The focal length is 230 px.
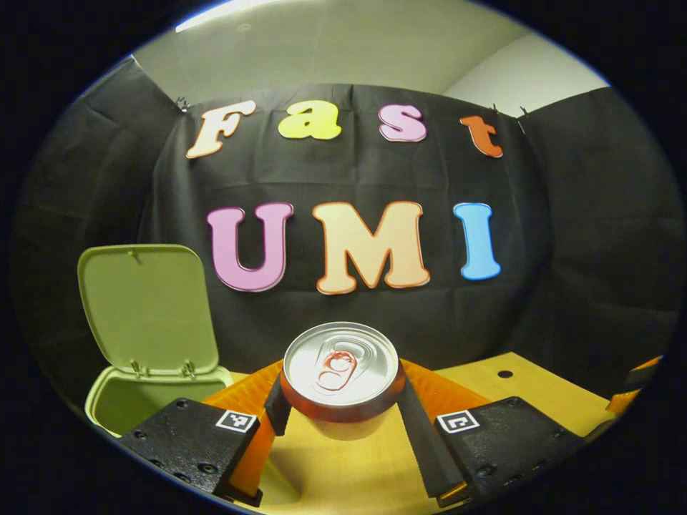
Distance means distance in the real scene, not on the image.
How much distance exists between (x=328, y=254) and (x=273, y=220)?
0.201 meters

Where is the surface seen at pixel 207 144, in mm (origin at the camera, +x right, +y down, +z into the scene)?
(-530, -498, 661)

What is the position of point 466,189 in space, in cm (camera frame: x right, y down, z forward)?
(40.8, -25.8, 64.7)

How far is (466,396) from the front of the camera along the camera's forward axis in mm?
77

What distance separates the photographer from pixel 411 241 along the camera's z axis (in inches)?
25.23

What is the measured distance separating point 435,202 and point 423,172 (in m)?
0.125

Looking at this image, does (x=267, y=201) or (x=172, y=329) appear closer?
(x=172, y=329)

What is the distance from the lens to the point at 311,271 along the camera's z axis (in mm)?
647

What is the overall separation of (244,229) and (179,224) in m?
0.281

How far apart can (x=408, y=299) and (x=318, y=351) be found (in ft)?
1.880

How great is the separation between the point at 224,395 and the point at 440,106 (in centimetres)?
110.3

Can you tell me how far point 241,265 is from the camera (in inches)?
25.50

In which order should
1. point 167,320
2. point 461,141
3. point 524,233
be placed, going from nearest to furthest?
point 167,320
point 524,233
point 461,141

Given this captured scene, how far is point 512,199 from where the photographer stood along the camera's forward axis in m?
0.595

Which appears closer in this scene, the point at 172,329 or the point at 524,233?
the point at 172,329

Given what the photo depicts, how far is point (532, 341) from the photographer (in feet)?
1.725

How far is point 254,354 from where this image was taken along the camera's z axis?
26.04 inches

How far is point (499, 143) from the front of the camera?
646 millimetres

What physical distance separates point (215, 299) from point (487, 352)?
0.925 meters

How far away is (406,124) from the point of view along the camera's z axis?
687 mm

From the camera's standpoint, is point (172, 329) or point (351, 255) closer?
point (172, 329)

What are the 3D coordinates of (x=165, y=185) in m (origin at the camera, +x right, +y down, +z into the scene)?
(-0.704, -0.324, 0.646)

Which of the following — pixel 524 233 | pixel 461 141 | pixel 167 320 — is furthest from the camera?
pixel 461 141
